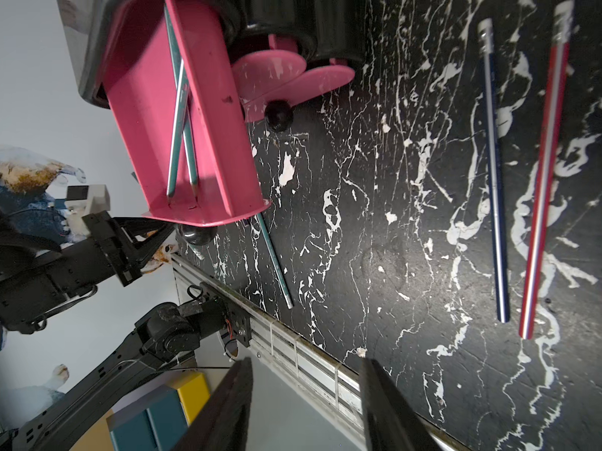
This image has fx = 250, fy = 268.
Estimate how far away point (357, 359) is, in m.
0.301
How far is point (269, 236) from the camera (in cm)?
38.3
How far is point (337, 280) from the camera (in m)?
0.300
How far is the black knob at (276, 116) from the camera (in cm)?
25.9
